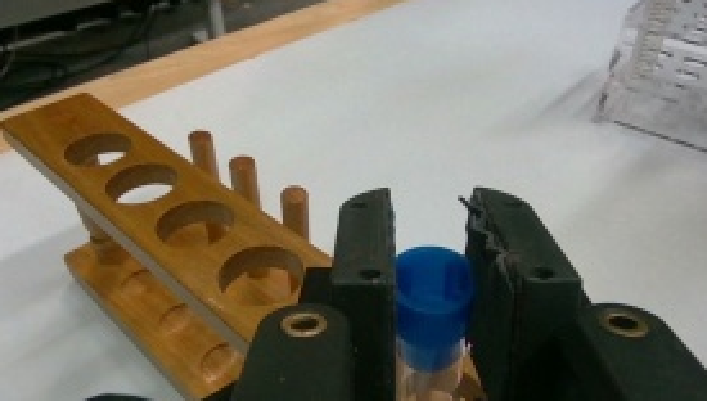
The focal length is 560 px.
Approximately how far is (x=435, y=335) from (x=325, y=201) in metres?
0.228

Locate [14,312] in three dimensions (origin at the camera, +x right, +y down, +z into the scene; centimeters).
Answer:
(-15.2, 5.0, 25.4)

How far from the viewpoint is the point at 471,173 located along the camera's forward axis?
1.087ft

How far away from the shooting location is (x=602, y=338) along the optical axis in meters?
0.066

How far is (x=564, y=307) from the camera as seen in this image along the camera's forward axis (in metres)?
0.072

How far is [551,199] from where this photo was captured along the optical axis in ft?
1.019

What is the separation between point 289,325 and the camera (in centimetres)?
7.0

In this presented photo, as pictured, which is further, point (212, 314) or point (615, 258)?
point (615, 258)

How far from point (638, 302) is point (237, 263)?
19.0 cm

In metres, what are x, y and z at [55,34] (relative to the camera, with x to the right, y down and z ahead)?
(-1.074, -0.598, 2.076)

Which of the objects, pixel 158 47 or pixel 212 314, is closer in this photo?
pixel 212 314

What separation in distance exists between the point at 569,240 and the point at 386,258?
23.0 cm

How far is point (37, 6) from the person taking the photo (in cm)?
155.4

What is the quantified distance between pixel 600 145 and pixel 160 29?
2045mm

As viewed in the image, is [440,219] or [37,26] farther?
[37,26]

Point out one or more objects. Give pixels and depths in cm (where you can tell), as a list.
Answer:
- wooden tube rack (152, 186)
- blue cap (433, 307): 8.7 cm

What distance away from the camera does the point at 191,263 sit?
6.10 inches

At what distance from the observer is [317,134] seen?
368 mm
